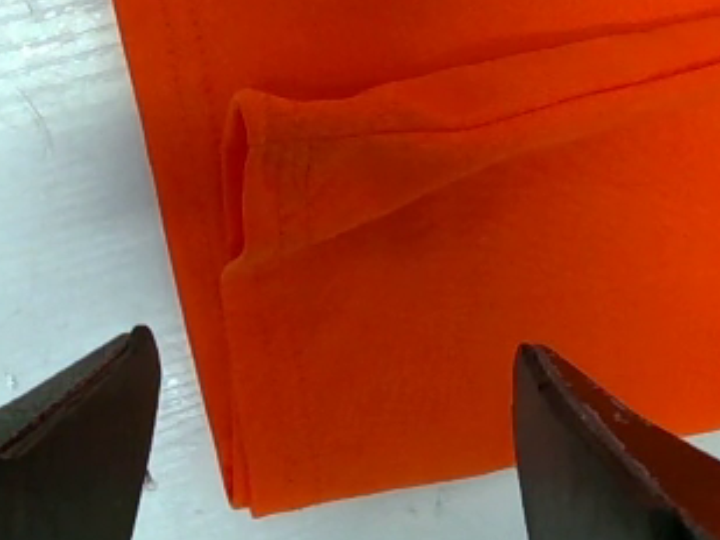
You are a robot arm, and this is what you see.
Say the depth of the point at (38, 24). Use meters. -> roughly 0.205 meters
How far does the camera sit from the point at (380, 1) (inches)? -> roughly 8.4 inches
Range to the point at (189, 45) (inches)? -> roughly 8.3 inches
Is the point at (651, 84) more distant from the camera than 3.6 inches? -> yes
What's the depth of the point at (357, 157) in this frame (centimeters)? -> roughly 19.8 centimeters
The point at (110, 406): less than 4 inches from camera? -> no
